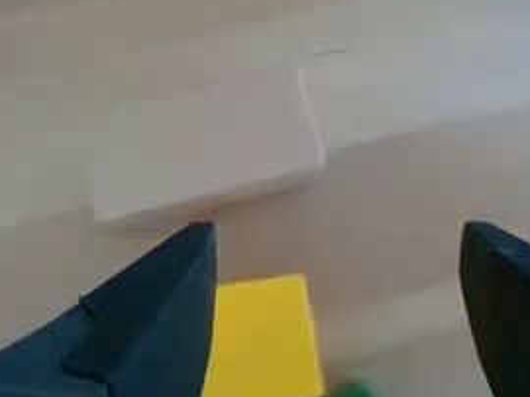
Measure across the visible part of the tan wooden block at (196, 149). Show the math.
Physical size ≈ 6.1 cm
Endpoints: (92, 179), (313, 117)
Size in pixels = √((313 - 92)² + (179 - 117)²) = 230 px
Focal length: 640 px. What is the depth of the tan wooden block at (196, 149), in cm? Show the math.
Depth = focal length · physical size / size in pixels = 640 · 6.1 / 230 = 17.0 cm
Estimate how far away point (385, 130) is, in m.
0.201
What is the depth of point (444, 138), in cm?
20.4
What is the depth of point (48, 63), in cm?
19.1
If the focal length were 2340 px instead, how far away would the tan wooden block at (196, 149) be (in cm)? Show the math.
Depth = focal length · physical size / size in pixels = 2340 · 6.1 / 230 = 62.1 cm
